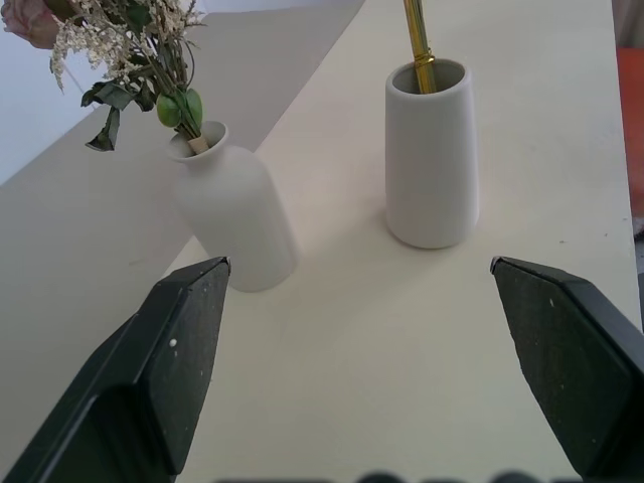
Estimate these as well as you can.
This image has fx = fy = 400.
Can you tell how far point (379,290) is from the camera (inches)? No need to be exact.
13 in from the camera.
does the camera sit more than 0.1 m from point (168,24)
yes
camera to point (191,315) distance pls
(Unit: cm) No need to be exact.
About 7 cm.
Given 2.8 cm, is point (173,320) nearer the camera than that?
no
